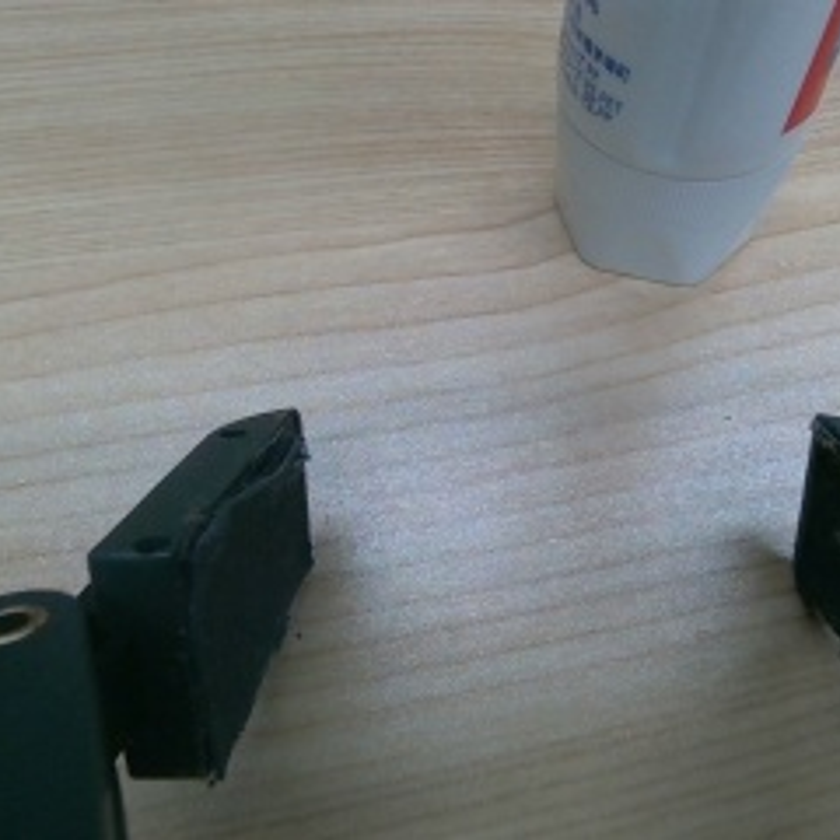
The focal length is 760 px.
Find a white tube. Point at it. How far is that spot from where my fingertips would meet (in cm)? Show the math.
Where the fingertips would meet: at (548, 471), depth ≈ 11.4 cm
White tube: at (691, 75), depth ≈ 9.3 cm
Forward = object depth − fingertip depth = 9.3 − 11.4 = -2.1 cm
Right of the fingertips ≈ 1.6 cm
Down from the fingertips ≈ -5.0 cm
Distance = √(forward² + right² + down²) = √((-2.1)² + 1.6² + (-5.0)²) = 5.7 cm
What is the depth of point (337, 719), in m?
0.097
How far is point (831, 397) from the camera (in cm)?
11.9
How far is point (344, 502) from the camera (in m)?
0.111
